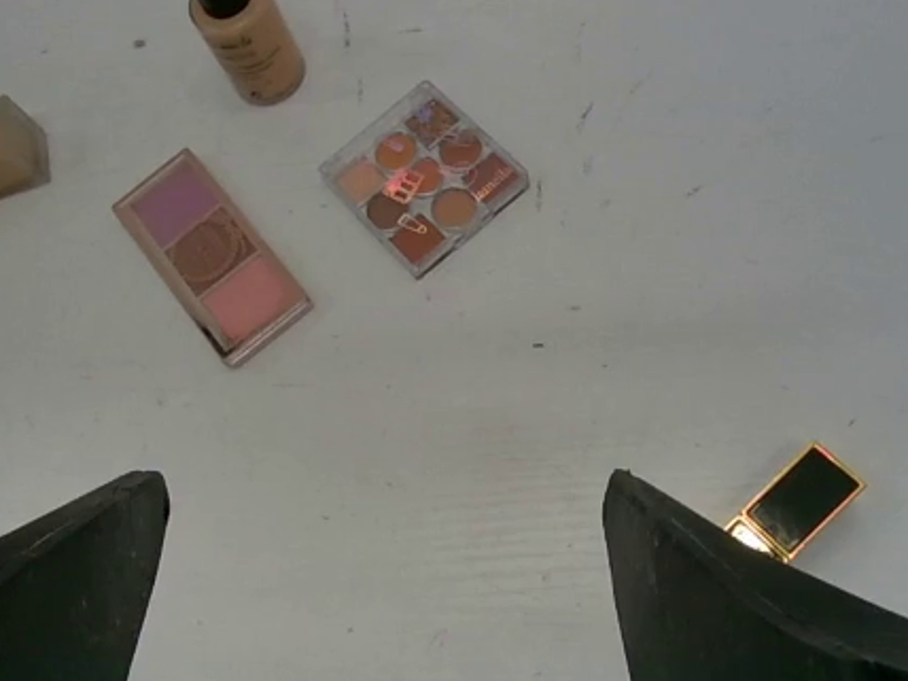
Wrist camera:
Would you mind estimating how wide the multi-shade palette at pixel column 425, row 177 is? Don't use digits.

Seven centimetres

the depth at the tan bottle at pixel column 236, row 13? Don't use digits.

Thirty-five centimetres

